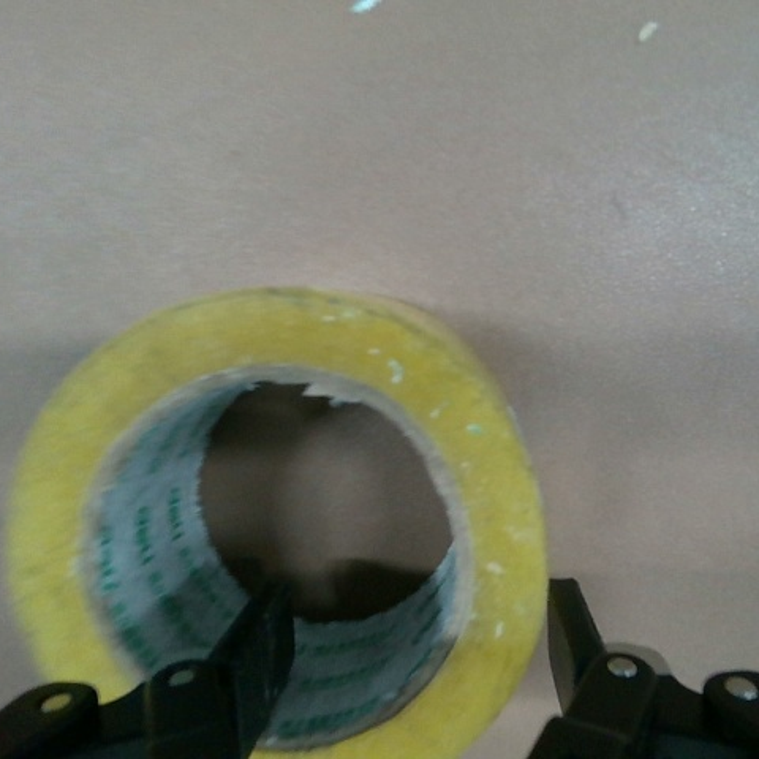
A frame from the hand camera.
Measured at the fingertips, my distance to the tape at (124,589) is 7.1 cm.
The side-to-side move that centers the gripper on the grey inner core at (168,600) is 5.7 cm to the left.
